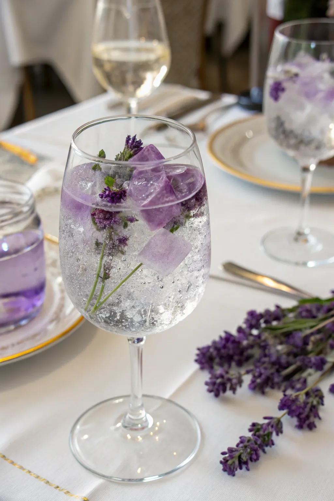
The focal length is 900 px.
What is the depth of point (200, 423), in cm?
51.7
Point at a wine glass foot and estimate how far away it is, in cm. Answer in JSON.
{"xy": [134, 446], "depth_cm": 50.5}
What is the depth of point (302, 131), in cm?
67.1
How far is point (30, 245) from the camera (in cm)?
56.5
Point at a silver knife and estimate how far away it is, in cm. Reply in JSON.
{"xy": [264, 280], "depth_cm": 63.6}
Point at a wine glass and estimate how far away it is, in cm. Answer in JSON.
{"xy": [134, 275], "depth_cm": 44.6}
